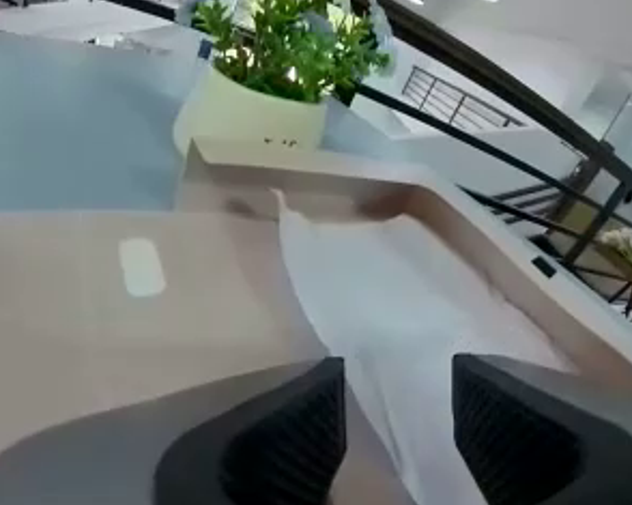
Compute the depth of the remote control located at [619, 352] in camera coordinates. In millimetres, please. not visible
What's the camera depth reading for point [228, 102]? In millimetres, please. 225 millimetres
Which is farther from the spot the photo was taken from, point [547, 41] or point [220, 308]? point [547, 41]
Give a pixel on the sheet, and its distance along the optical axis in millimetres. [403, 301], 213 millimetres
